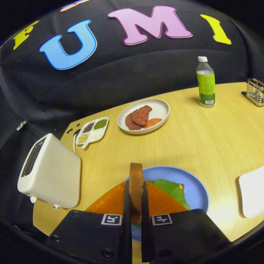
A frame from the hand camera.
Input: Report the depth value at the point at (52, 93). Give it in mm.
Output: ~593 millimetres
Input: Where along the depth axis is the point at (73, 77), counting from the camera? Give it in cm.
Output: ~53.6 centimetres
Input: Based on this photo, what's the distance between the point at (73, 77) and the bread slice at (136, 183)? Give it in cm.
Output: ~66.2 centimetres
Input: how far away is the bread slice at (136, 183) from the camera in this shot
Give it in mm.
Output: ~127 millimetres
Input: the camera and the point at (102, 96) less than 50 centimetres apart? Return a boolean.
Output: false
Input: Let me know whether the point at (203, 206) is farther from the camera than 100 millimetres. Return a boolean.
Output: true
